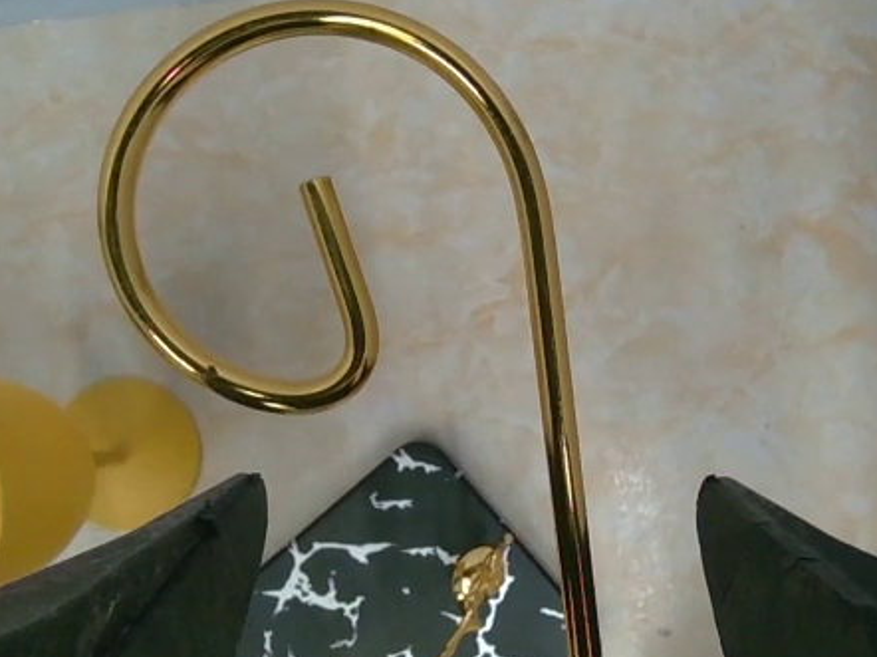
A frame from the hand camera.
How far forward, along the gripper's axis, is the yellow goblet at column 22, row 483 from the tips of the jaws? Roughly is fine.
Roughly 0.04 metres
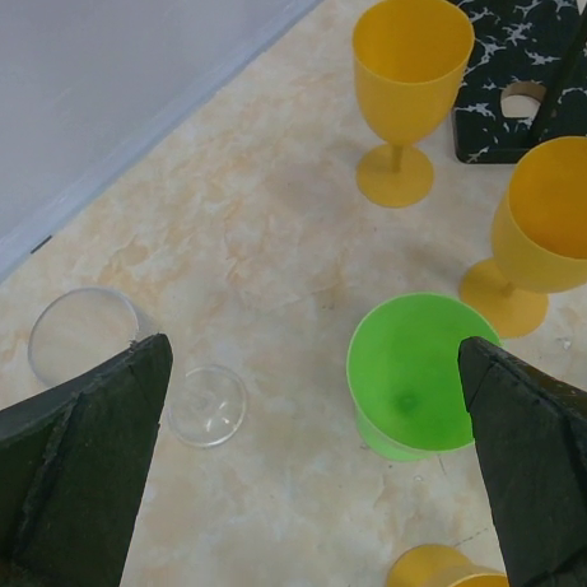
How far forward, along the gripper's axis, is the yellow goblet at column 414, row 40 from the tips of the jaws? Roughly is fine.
Roughly 0.30 metres
